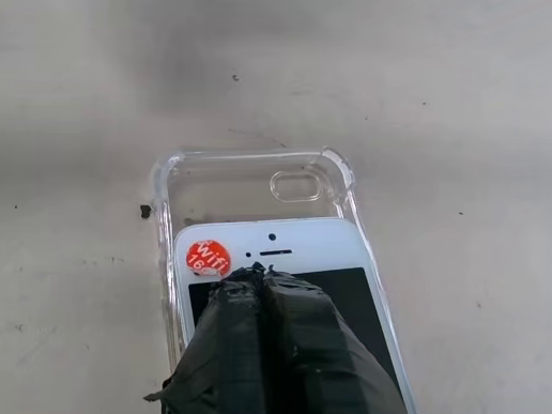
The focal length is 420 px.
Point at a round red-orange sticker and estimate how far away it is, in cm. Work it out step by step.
Location: (209, 257)
Edge pixels: (186, 257), (229, 257)
Size in pixels = 229 - 186 = 43 px
Real size ~ 1.2 cm
Depth = focal length * real size / size in pixels = 420 * 1.2 / 43 = 11.7 cm
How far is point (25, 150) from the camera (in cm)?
12.3
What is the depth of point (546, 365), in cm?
14.0
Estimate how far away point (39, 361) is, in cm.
10.5
